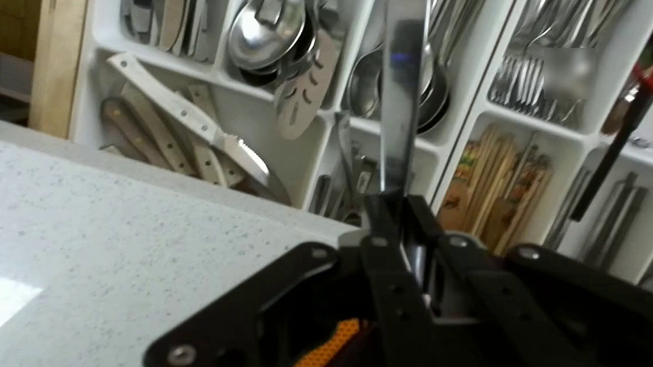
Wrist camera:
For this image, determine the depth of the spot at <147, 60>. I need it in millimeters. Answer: Roughly 395 mm
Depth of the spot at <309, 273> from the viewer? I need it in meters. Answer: Roughly 0.111 m
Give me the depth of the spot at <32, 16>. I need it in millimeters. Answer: Roughly 1084 mm
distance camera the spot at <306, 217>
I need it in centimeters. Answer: Roughly 34.4 cm
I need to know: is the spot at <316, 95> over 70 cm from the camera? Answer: Nope
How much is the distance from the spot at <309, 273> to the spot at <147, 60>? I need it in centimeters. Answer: Roughly 35.7 cm
